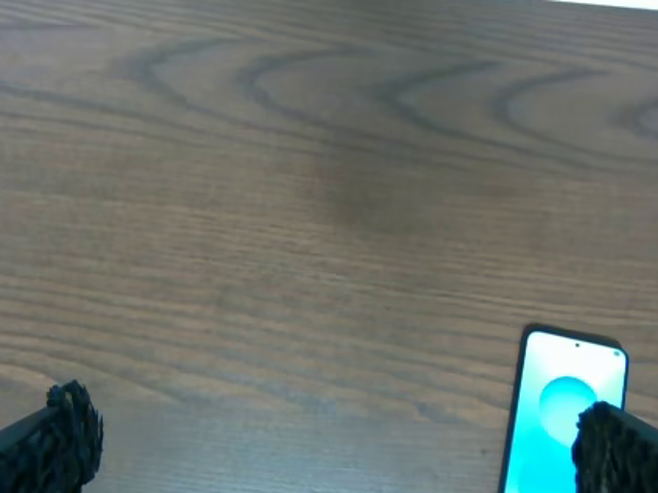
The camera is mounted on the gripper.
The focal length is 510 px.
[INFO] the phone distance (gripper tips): 31.0 centimetres
